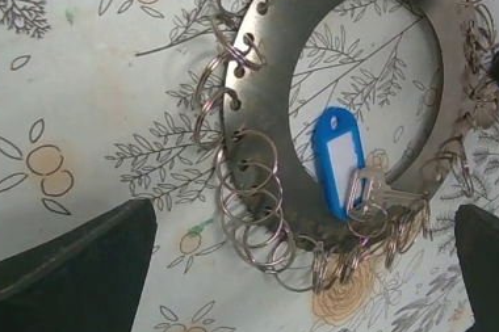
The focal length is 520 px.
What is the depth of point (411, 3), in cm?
22.1
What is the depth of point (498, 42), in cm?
27.0
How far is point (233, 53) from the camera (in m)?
0.18
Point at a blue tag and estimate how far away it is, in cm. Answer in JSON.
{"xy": [336, 139], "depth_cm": 21.3}
